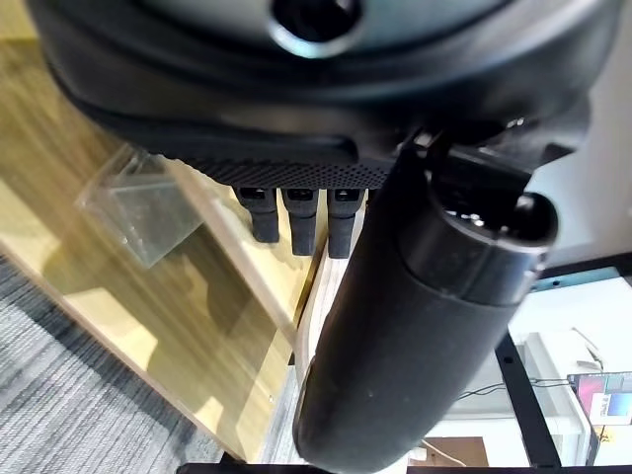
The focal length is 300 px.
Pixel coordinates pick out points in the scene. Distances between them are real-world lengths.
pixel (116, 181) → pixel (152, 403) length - 26 centimetres
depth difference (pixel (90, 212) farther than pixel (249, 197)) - 12 centimetres
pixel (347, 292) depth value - 6 centimetres
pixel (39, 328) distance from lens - 27 centimetres
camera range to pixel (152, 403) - 35 centimetres
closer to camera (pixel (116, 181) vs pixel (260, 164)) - pixel (260, 164)
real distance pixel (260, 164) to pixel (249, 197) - 6 centimetres
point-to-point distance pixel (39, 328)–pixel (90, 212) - 12 centimetres
